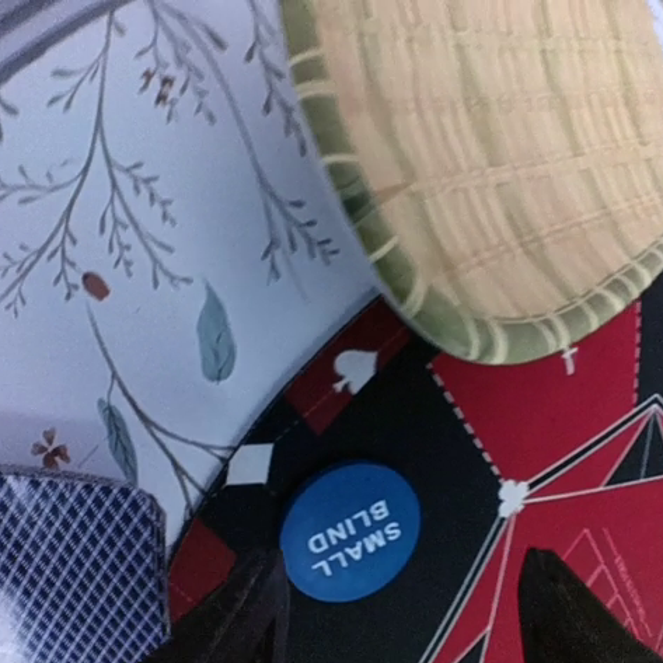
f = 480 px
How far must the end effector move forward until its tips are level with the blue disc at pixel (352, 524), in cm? 3.6 cm from the fingertips.
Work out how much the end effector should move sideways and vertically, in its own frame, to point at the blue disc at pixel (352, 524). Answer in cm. Move 1.6 cm left and 2.6 cm down.
